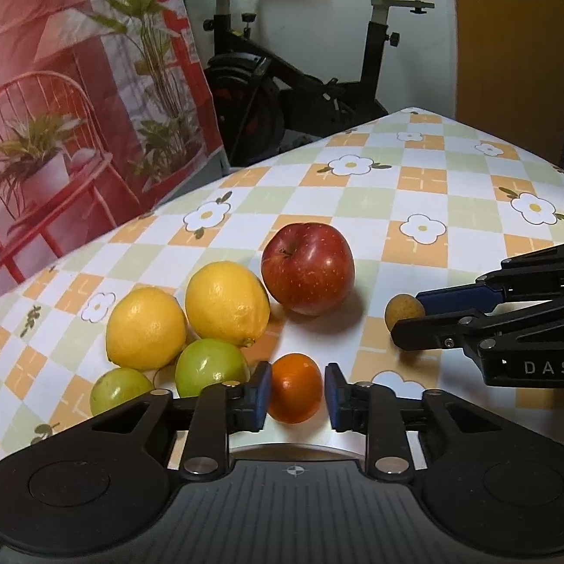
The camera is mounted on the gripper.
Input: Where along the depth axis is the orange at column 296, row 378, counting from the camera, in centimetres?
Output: Roughly 15.0cm from the viewpoint.
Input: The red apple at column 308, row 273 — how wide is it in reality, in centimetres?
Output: Somewhere near 6.0cm.
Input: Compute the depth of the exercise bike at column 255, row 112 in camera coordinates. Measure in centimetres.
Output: The depth is 114.0cm.
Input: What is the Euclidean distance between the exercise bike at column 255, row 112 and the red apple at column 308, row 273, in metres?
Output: I'd say 1.191m.
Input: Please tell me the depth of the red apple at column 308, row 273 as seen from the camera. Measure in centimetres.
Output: The depth is 19.3cm.
